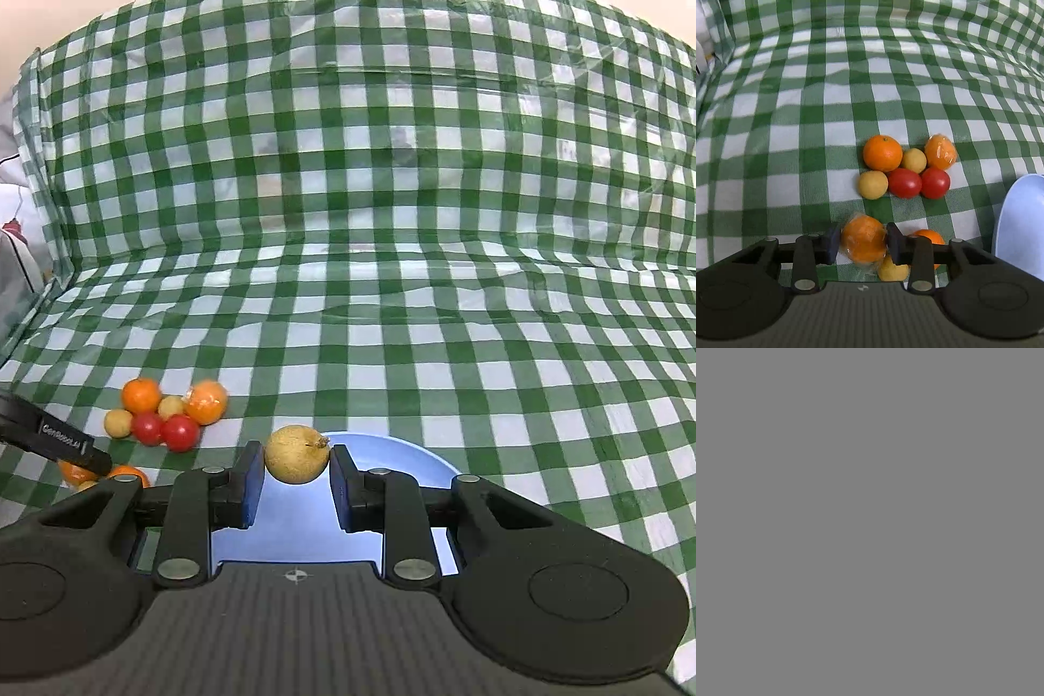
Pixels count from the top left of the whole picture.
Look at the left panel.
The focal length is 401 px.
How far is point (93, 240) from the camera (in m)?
0.562
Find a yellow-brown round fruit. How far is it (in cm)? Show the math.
Position in the image: (296, 454)
Opposite edges: (291, 484), (301, 425)
Span in pixels = √((301 − 291)² + (484 − 425)²) = 60 px
True span ≈ 2.2 cm
Depth = focal length × true span / span in pixels = 401 × 2.2 / 60 = 14.7 cm
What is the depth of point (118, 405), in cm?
35.9
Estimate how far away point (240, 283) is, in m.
0.490
